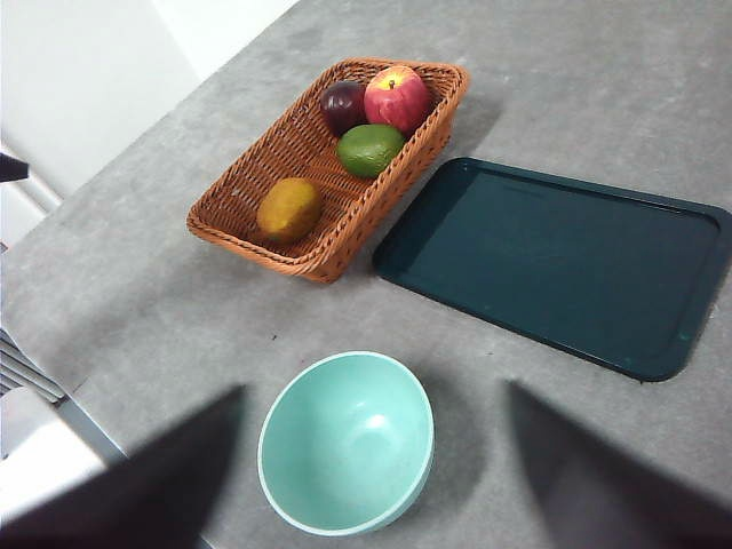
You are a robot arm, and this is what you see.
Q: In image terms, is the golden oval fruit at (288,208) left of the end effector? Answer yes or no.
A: yes
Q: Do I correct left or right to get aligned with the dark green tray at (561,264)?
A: right
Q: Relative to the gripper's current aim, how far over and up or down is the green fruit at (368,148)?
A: left: 0.7 centimetres; up: 0.3 centimetres
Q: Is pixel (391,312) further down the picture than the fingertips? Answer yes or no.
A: no
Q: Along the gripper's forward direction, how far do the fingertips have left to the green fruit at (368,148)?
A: 41.6 centimetres
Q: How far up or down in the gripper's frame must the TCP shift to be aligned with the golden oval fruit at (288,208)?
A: down: 5.0 centimetres
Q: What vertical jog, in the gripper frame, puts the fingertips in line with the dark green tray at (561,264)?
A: down: 7.5 centimetres
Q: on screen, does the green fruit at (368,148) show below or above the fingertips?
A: above
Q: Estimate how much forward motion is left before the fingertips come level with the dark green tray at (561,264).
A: 29.3 centimetres
